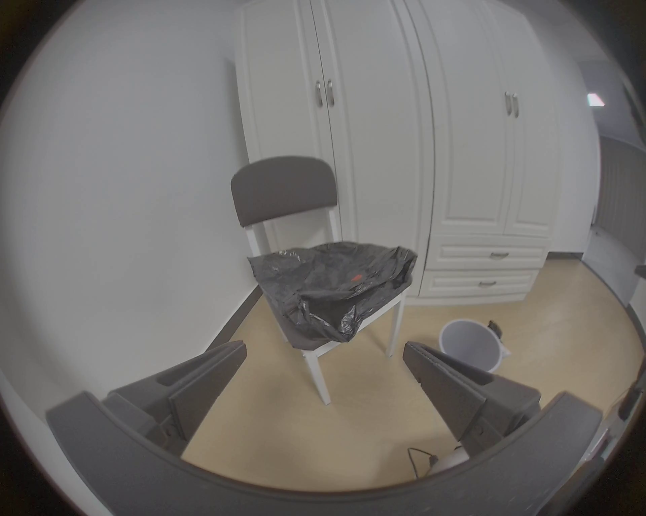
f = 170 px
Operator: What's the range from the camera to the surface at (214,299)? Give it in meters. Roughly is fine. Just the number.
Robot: 0.79
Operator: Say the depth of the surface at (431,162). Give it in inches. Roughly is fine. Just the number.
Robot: 22
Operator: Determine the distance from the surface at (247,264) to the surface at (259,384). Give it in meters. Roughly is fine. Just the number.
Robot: 0.69
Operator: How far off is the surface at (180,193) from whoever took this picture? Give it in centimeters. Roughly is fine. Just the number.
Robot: 58
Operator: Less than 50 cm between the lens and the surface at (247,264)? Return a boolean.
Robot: False
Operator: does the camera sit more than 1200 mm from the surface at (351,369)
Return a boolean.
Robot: False
